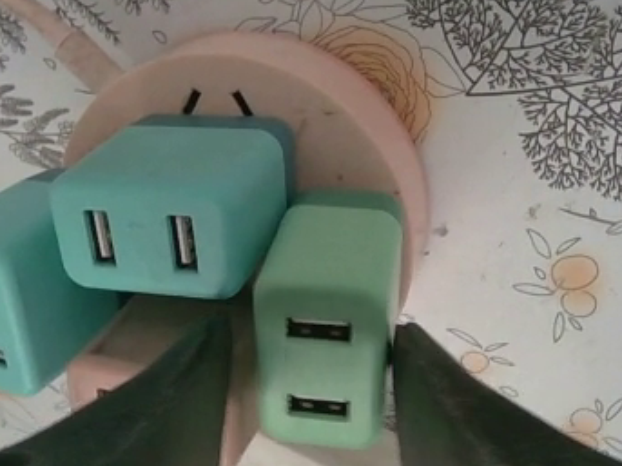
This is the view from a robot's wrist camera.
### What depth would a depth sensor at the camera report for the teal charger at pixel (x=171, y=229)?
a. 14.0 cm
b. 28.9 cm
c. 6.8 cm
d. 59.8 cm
a

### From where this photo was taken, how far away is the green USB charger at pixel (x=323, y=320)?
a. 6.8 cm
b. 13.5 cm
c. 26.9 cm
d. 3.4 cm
b

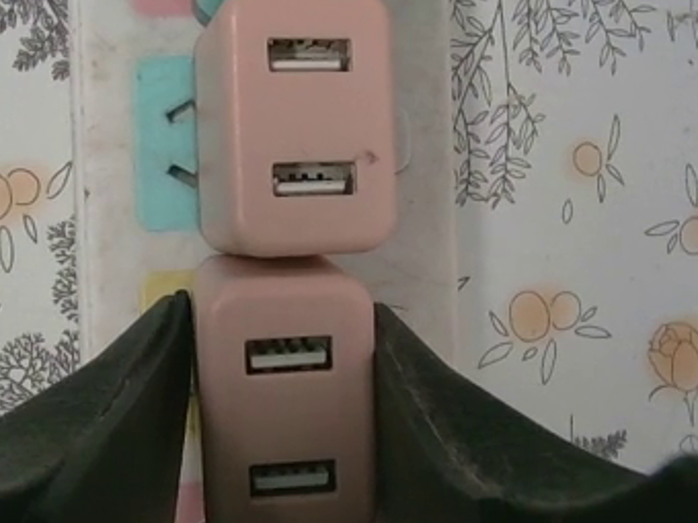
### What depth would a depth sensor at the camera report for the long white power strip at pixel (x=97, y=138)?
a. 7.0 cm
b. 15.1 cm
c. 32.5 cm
b

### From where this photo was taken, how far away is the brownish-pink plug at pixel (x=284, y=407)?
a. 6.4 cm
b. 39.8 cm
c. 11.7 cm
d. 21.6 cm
c

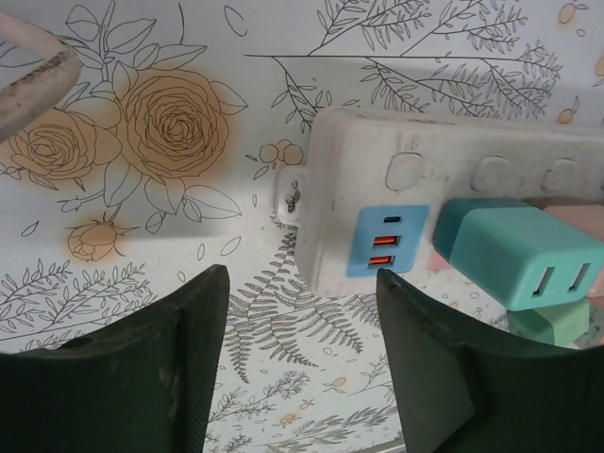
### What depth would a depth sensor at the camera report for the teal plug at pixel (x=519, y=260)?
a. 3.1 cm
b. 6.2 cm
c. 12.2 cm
c

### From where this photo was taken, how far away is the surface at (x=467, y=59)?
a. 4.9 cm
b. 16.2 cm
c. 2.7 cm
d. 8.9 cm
b

